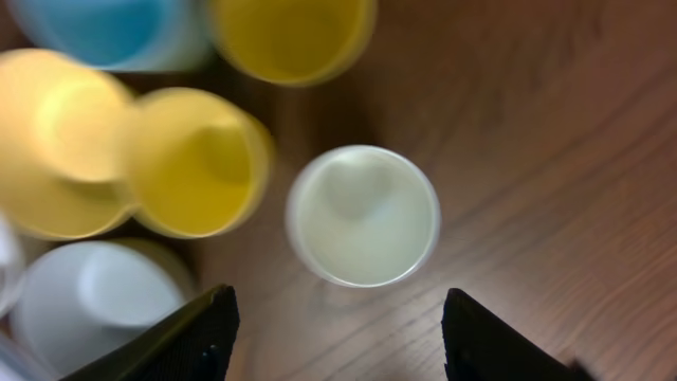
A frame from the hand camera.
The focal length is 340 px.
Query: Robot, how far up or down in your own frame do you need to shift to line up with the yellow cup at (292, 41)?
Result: Up: 6.6 cm.
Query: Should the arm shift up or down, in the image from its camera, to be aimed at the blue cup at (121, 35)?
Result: Up.
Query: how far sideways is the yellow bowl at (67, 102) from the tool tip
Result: Left: 19.7 cm.
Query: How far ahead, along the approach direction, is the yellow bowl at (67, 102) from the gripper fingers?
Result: About 17.9 cm.
